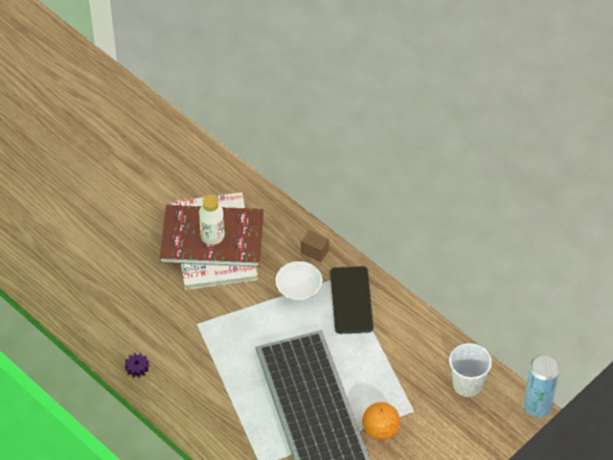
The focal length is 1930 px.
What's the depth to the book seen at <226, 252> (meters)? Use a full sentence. The book seen at <226, 252> sits 3.7 m from the camera.
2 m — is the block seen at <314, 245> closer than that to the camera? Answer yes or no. no
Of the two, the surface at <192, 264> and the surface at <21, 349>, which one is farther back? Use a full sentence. Between the surface at <192, 264> and the surface at <21, 349>, the one lying at greater depth is the surface at <21, 349>.
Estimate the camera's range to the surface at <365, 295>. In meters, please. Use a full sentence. The distance between the camera and the surface at <365, 295> comes out to 3.7 m.
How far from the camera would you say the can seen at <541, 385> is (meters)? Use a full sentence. The depth of the can seen at <541, 385> is 3.4 m.
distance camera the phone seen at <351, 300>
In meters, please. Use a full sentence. The phone seen at <351, 300> is at a depth of 3.7 m.
